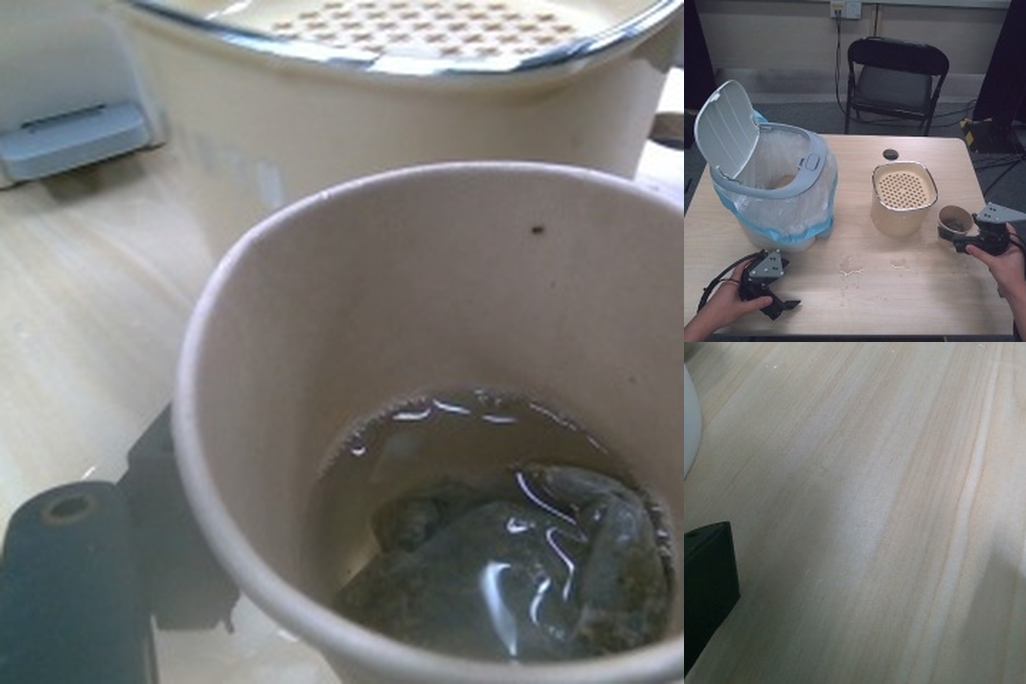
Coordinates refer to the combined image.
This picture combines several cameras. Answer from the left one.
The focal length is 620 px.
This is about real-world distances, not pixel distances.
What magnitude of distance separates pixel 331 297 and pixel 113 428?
0.143m

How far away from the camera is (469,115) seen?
112 millimetres

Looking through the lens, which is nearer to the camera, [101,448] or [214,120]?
[214,120]

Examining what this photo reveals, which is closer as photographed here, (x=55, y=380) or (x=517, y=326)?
(x=517, y=326)

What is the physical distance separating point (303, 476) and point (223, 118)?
8.1 cm

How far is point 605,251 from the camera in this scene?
9.8cm

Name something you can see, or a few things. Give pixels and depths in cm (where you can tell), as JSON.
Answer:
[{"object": "wet tea bag", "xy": [526, 563]}, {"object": "paper cup", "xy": [526, 329], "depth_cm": 12.7}]

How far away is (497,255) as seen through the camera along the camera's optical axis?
11.2 cm

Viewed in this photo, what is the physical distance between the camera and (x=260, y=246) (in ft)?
0.290

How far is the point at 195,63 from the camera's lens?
0.442 feet

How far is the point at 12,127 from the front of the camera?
12.79 inches

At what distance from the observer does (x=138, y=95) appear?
34.0 cm

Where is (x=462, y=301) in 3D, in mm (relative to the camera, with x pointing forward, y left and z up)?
(124, -25, 8)

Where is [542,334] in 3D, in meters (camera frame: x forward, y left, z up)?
(0.126, -0.042, 0.002)

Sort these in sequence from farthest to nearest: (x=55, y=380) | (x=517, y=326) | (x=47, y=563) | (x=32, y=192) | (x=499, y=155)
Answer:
(x=32, y=192)
(x=55, y=380)
(x=517, y=326)
(x=499, y=155)
(x=47, y=563)

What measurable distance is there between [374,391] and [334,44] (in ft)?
0.365

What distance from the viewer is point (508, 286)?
0.390ft

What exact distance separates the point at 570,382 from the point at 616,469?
2.0 centimetres
